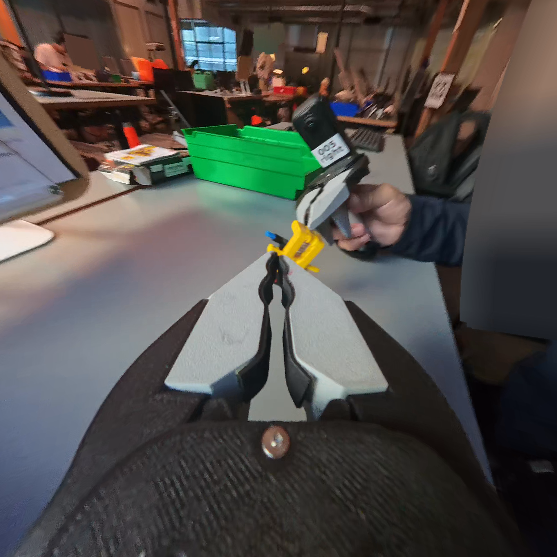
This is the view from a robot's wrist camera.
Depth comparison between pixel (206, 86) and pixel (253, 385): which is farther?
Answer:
Pixel (206, 86), I'd say.
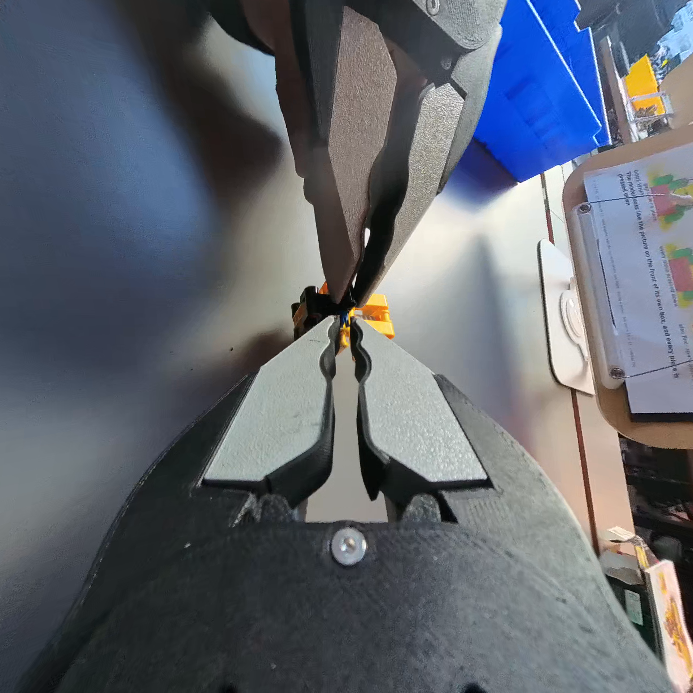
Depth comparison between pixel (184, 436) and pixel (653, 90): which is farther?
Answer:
Pixel (653, 90), I'd say.
